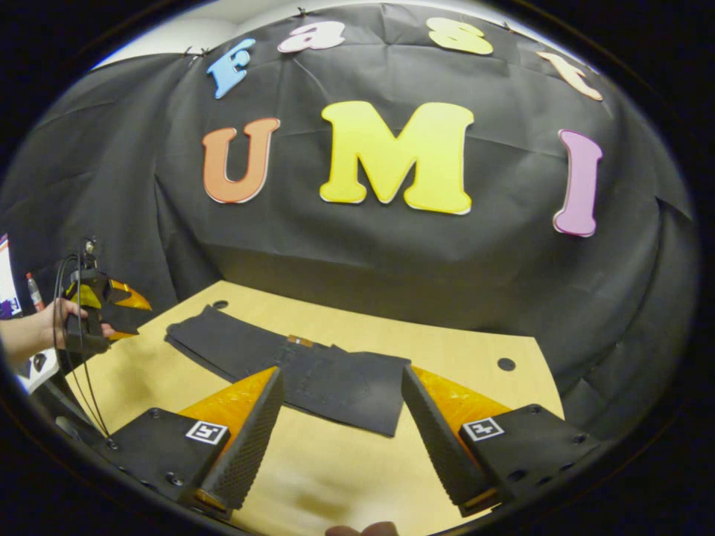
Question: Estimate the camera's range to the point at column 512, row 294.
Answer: I'd estimate 54 cm.

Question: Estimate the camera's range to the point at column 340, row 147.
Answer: I'd estimate 54 cm.

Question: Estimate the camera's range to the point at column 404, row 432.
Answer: I'd estimate 33 cm.

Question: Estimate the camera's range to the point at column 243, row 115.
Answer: I'd estimate 56 cm.

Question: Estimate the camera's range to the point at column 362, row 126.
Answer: I'd estimate 50 cm.

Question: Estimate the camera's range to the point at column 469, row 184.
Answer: I'd estimate 48 cm.

